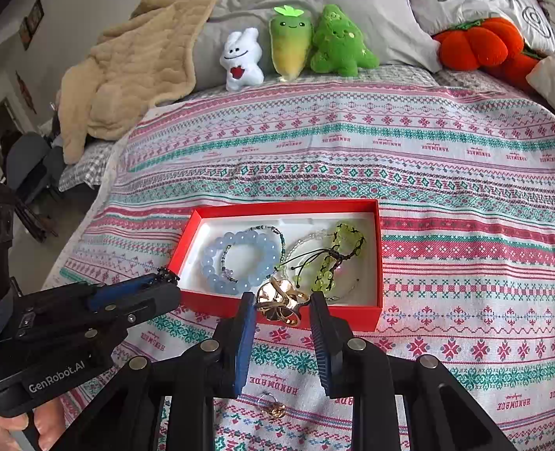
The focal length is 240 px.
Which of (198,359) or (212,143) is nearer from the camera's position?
(198,359)

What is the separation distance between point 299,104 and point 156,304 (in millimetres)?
375

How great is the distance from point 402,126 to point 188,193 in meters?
0.326

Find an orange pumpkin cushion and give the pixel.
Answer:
(479,43)

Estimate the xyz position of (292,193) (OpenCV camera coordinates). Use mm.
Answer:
(17, -37, 278)

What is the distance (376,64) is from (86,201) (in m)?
1.146

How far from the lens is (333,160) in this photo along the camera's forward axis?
0.296m

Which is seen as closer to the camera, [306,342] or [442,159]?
[306,342]

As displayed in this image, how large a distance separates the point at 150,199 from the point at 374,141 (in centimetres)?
36.7

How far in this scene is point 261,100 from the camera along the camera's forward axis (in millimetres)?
417

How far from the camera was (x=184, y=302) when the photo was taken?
8.22 inches

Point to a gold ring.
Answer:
(272, 407)

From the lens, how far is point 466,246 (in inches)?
7.10

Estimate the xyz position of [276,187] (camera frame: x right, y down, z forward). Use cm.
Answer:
(-0.2, -4.7, 29.1)

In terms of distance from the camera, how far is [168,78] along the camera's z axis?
658mm

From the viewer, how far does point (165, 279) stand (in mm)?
156

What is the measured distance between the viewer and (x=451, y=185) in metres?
0.232

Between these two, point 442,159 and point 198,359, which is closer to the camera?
point 198,359

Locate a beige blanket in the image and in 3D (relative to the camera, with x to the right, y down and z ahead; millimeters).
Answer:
[134,66], at (-561, -627, 667)

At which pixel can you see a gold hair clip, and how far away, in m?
(280, 298), 0.122 m

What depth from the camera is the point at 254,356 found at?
17.5 cm
